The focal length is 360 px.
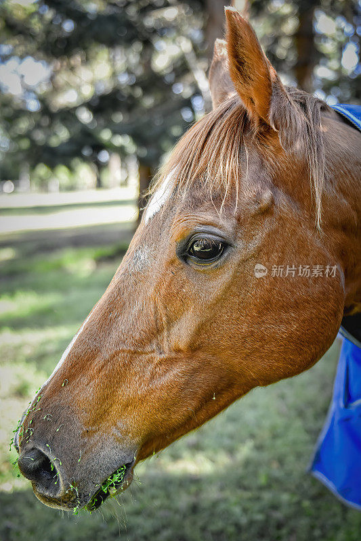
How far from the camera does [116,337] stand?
4.53 ft

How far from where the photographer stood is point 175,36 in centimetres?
736

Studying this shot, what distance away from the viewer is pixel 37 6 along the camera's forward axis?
20.5ft

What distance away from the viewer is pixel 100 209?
954 inches

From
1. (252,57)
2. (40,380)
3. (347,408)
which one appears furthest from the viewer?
(40,380)

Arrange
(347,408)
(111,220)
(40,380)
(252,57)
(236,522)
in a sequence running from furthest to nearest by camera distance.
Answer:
(111,220) > (40,380) > (236,522) > (347,408) > (252,57)

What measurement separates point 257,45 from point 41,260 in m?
11.8

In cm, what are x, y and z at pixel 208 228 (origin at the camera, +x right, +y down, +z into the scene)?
(10, -15, 131)

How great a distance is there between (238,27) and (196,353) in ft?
3.79

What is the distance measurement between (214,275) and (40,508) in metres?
2.78

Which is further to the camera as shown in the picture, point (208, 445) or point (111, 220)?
point (111, 220)

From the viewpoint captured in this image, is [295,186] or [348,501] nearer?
[295,186]

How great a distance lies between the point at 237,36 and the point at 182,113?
606 centimetres

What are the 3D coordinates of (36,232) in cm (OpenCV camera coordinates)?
(-659, -172, 1625)

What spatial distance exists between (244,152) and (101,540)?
2.92 metres

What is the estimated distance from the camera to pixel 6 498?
2.94m

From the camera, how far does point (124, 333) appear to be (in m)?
1.38

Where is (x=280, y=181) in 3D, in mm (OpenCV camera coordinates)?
(384, -341, 1364)

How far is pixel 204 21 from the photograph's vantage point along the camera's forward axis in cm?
647

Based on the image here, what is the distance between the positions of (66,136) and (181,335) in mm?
6098

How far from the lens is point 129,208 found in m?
24.7

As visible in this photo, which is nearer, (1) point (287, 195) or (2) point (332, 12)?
(1) point (287, 195)

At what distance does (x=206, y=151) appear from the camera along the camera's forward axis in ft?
4.67
